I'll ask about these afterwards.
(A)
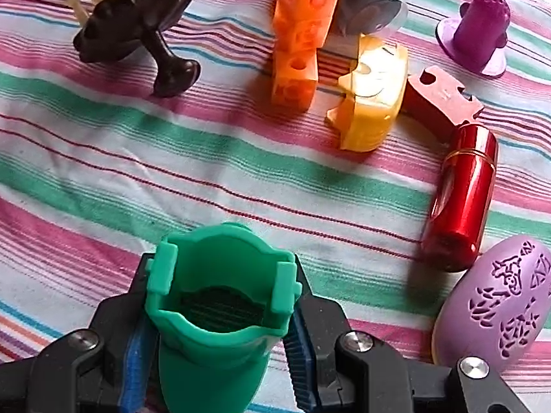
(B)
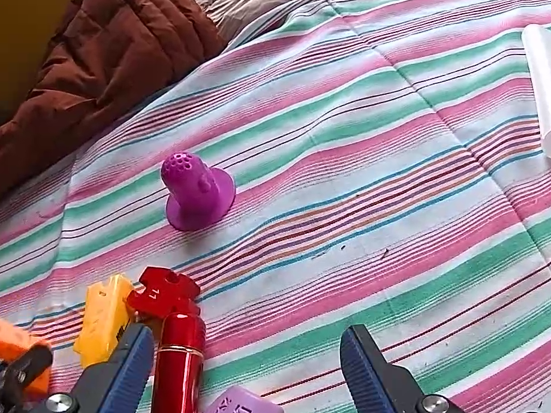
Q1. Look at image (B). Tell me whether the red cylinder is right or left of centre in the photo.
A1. left

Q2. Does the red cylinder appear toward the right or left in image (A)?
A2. right

